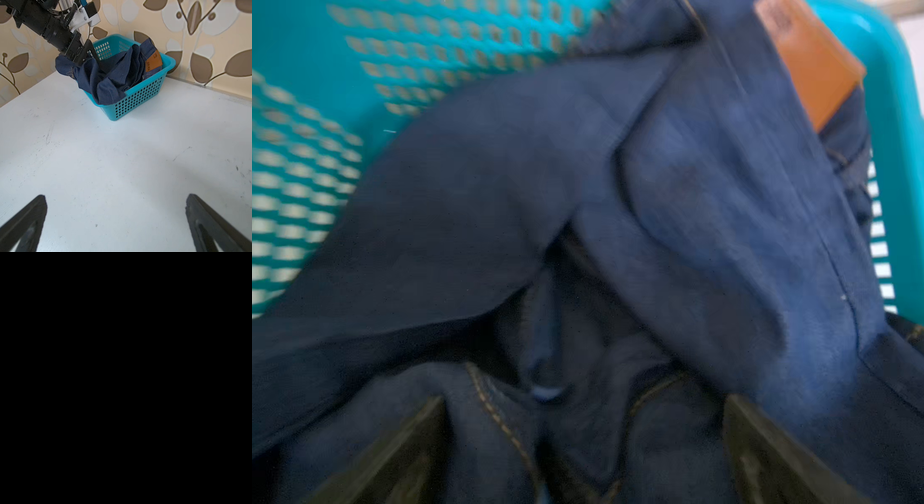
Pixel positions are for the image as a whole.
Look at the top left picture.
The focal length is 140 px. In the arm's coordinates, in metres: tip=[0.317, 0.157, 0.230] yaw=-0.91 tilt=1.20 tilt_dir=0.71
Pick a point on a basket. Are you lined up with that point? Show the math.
Basket: at (138, 102)
Going straight down, the gripper lands at: (131, 237)
Gap right in the picture ≈ 0.051 m
Gap up in the picture ≈ 0.312 m
Picture right, in the arm's axes = (cos(yaw), sin(yaw)) = (cos(-0.91), sin(-0.91)) = (0.614, -0.790)
Picture up, in the arm's axes = (-sin(yaw), cos(yaw)) = (0.790, 0.614)
Move = gap right · picture right + gap up · picture up = 0.051 · (0.614, -0.790) + 0.312 · (0.790, 0.614) = (0.278, 0.151) m
New position = tip + move = (0.317, 0.157) + (0.278, 0.151) = (0.595, 0.308) m
Distance to move = √(0.278² + 0.151²) = 0.316 m
Lined up (within 0.02 m)? 0.316 ≥ 0.02, so no
